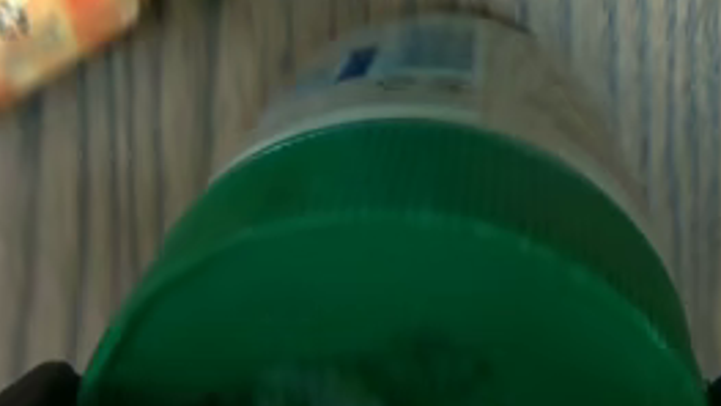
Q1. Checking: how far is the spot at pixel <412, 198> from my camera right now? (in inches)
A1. approximately 3 inches

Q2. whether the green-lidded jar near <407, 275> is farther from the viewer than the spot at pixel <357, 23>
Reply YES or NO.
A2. NO

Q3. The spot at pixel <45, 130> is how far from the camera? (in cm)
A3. approximately 17 centimetres

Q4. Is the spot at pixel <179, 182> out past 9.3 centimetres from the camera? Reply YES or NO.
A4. YES

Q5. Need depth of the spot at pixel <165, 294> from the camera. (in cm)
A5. approximately 8 centimetres

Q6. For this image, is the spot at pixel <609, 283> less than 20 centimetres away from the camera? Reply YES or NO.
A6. YES

